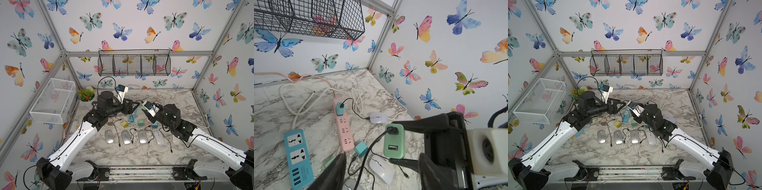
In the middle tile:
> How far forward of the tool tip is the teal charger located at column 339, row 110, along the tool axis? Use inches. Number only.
11.9
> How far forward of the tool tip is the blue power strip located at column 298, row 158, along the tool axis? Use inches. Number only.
5.5
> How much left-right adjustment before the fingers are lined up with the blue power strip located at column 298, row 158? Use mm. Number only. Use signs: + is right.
-241
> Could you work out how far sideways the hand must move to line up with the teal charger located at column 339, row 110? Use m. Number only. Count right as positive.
-0.164
